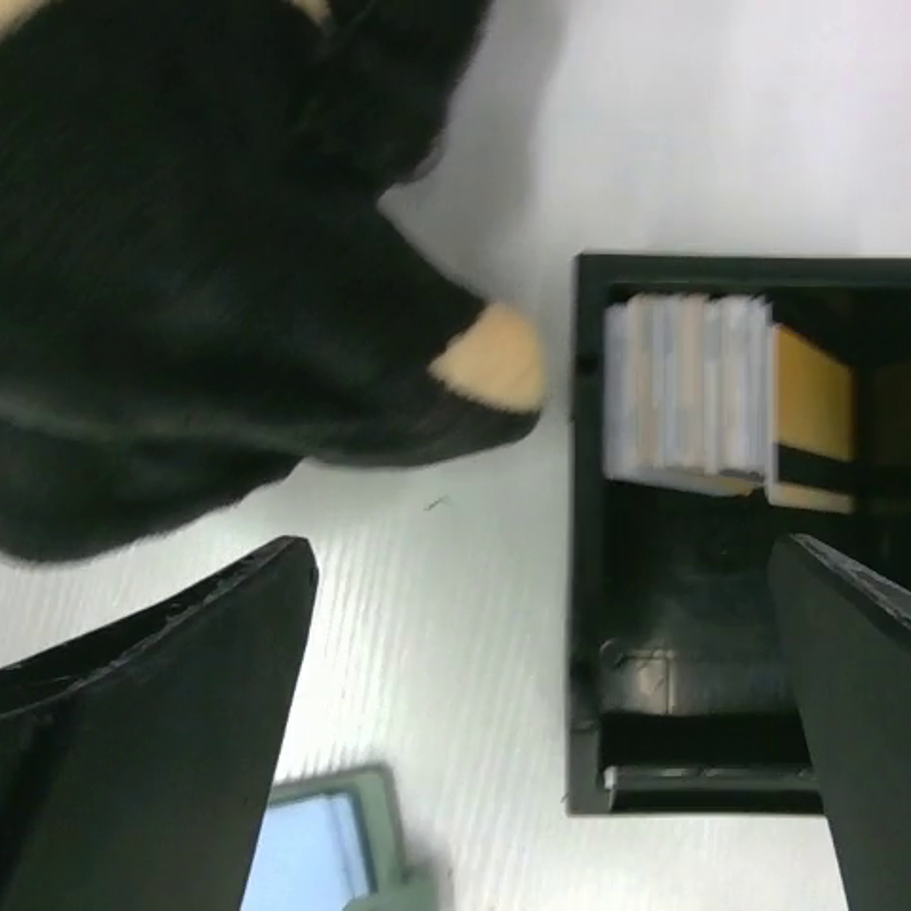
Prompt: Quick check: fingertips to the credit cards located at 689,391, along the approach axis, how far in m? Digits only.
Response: 0.092

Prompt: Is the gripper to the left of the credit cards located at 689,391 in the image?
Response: Yep.

